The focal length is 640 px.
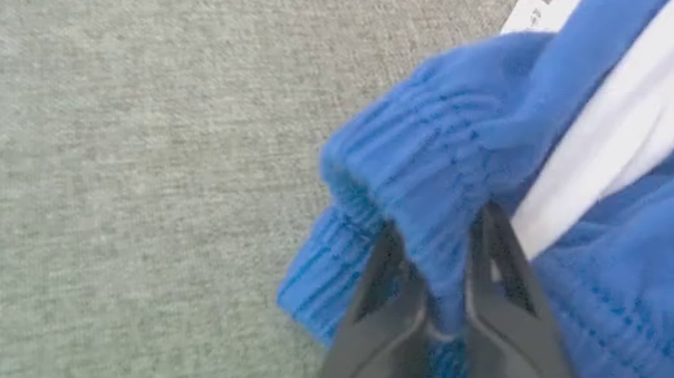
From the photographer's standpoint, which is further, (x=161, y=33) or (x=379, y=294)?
(x=161, y=33)

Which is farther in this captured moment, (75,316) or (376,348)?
(75,316)

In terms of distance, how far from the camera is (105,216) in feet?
0.399

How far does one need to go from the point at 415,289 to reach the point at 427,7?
0.302 ft

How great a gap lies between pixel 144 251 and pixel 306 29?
6.1 cm

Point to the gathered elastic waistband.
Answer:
(410, 158)

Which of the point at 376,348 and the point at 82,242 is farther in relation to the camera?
the point at 82,242

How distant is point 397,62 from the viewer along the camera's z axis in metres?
0.145

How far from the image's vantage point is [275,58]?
0.142 meters

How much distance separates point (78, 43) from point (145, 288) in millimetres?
55

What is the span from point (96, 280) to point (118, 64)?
4.6 centimetres

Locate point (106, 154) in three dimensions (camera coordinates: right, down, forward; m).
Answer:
(-0.041, -0.006, 0.127)

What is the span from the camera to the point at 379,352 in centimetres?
7.6

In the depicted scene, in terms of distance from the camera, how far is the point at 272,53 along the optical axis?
143mm

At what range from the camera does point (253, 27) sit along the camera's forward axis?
0.146 meters

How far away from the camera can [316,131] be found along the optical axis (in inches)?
5.29

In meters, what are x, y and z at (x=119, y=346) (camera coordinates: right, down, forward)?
(-0.034, 0.025, 0.112)

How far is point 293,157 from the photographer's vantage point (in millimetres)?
131
